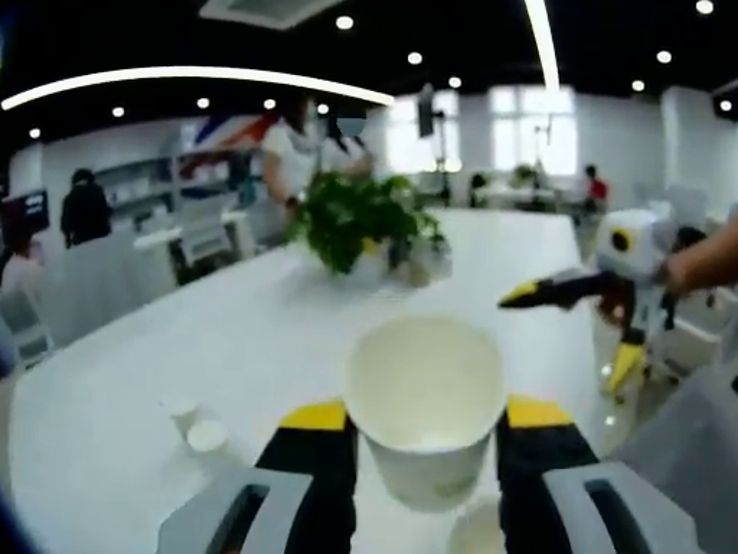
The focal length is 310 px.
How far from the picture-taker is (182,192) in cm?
427.0

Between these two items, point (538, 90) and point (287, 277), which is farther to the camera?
point (538, 90)

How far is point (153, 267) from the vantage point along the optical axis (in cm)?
222.0

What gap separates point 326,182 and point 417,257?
30.7cm

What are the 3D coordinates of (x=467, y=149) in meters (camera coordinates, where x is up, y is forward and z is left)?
(2.390, 5.176, -1.787)

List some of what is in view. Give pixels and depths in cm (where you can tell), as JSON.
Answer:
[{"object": "potted green plant", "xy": [355, 222], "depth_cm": 69.1}, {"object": "white table", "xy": [211, 348], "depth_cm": 57.9}, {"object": "white paper cup", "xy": [423, 406]}]

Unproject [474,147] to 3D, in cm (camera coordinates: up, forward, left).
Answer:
(239.7, 508.9, -190.2)

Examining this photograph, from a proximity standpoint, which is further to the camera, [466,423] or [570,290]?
[570,290]

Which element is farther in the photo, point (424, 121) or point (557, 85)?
point (557, 85)

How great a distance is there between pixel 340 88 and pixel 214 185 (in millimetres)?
2701

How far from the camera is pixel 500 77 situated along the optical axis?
4.326m

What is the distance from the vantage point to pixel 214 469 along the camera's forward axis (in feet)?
0.786

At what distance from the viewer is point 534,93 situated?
161.37 inches

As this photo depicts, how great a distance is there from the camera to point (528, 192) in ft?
9.211

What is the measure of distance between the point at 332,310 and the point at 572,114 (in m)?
5.414

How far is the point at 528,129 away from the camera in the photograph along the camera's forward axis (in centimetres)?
440.6

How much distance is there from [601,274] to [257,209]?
2751mm

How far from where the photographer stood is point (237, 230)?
2853 mm
